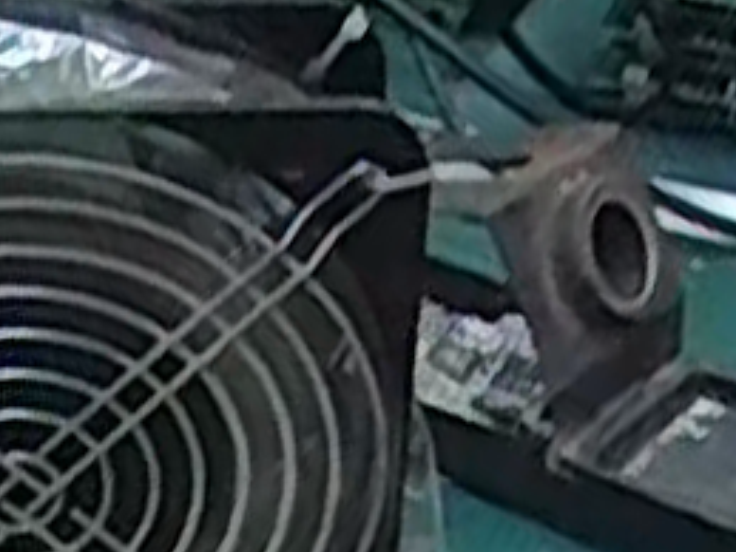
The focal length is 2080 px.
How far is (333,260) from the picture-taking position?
0.376 meters

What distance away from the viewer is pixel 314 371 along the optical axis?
0.387 meters

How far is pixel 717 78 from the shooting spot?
0.675 m

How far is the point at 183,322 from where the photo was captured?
0.376 meters

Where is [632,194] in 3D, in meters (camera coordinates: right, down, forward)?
(0.064, -0.019, 0.511)

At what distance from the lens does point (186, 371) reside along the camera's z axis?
15.05 inches

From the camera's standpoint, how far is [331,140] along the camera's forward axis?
37.0cm

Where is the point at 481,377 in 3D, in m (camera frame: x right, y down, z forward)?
(0.029, 0.026, 0.538)

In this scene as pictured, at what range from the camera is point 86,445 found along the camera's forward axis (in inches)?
15.18

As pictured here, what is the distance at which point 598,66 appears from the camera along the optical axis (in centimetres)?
69.1

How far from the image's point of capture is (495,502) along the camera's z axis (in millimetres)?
512
